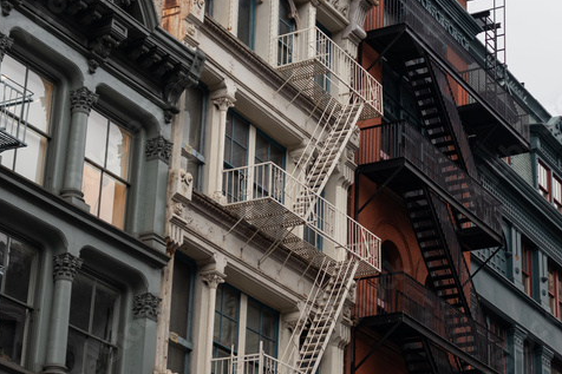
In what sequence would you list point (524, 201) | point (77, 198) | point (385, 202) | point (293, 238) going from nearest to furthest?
point (77, 198)
point (293, 238)
point (385, 202)
point (524, 201)

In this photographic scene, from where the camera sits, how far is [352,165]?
3341 centimetres

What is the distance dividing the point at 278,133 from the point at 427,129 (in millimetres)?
6788

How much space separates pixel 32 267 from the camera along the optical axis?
2429 cm

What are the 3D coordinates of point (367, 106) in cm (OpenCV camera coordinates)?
(204, -189, 3365)

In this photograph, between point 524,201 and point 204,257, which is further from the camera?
point 524,201

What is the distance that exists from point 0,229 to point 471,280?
15973 millimetres

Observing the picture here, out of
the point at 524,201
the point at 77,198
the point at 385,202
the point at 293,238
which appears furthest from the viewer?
the point at 524,201

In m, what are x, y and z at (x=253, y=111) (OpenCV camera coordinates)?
(-0.59, -1.61, 30.62)

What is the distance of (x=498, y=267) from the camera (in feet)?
130

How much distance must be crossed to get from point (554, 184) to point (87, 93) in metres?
22.6

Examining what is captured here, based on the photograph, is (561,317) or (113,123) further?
(561,317)

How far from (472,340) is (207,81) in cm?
1004

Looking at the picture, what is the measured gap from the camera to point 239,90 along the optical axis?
30.0 meters

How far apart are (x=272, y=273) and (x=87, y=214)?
5818mm

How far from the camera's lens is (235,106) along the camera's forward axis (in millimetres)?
30225

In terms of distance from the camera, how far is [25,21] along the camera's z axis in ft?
82.1

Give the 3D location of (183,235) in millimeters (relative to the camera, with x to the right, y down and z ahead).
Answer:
(-1824, 910, 27187)

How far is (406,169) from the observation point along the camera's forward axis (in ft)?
109

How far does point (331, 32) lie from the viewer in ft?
114

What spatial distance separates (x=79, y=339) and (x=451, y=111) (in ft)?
48.7

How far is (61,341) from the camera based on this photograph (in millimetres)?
23945

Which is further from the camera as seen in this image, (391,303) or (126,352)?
(391,303)
